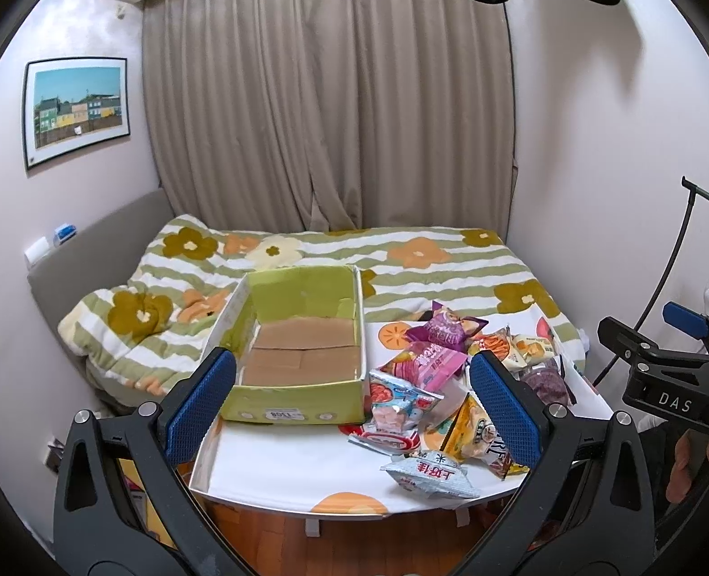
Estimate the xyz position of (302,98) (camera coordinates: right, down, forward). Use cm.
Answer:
(-26.4, -95.4, 114.9)

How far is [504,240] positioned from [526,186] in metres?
0.390

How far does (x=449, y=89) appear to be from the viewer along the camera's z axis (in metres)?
1.123

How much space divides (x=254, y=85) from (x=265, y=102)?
140 millimetres

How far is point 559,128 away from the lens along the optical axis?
31.97 inches

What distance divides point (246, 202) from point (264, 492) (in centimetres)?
157.3

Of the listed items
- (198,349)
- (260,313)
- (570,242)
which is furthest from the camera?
(570,242)

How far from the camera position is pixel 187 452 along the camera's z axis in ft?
0.220

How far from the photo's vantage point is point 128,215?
3.473 ft

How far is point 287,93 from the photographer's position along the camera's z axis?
1.149 m

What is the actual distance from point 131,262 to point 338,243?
108.0 cm

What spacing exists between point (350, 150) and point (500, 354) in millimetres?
1271

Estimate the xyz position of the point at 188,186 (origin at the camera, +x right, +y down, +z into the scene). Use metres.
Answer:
(-1.028, -0.611, 1.407)

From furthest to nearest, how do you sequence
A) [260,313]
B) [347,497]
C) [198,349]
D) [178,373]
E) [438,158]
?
[438,158] > [198,349] > [178,373] > [260,313] > [347,497]

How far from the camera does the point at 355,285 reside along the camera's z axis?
1.895 feet

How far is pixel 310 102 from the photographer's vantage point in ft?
3.797

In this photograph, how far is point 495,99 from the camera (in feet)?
3.638

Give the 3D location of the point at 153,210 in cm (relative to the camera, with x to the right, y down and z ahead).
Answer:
(-115.8, -42.7, 124.1)

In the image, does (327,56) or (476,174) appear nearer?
(327,56)

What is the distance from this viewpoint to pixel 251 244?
4.527 feet

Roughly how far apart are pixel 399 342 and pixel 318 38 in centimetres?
147.9

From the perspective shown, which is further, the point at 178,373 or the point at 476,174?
the point at 476,174

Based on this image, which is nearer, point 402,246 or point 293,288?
point 293,288
